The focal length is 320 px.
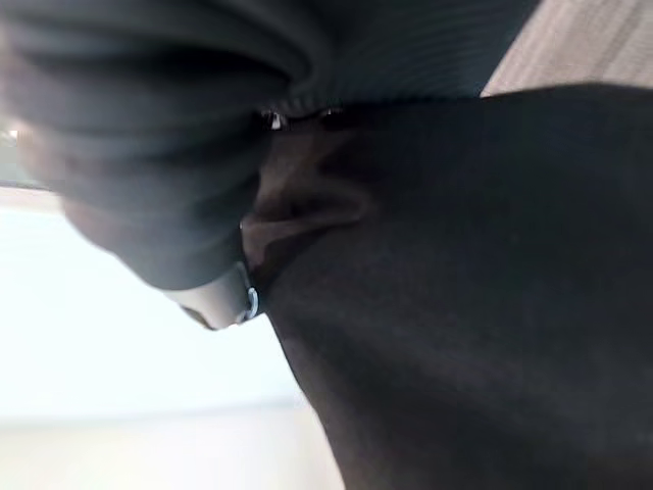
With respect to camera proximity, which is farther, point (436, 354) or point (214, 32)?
point (436, 354)

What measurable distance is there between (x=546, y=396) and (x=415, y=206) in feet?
0.152

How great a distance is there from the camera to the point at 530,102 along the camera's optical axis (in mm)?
75

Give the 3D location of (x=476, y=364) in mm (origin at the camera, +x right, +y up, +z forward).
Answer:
(32, -20, 62)

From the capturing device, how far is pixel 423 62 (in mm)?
74

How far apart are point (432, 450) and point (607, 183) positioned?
0.063m

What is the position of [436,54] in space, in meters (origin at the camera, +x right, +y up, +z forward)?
(0.028, 0.046, 0.072)

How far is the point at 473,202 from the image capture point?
7.4cm

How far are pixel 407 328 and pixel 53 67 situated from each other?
0.240ft

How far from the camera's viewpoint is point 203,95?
0.157 ft

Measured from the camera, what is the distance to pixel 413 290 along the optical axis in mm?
73

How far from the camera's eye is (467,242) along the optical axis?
7.1cm

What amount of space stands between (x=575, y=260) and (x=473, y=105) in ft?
0.146

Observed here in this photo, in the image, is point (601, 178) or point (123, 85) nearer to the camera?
point (123, 85)

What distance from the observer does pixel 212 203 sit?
0.062m

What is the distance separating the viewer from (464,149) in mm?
79

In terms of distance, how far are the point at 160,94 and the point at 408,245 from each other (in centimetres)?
5.8

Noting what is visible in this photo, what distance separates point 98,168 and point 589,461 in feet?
0.296

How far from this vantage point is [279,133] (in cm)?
9.2

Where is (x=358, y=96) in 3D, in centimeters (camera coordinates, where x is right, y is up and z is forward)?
(1.2, 4.1, 8.1)
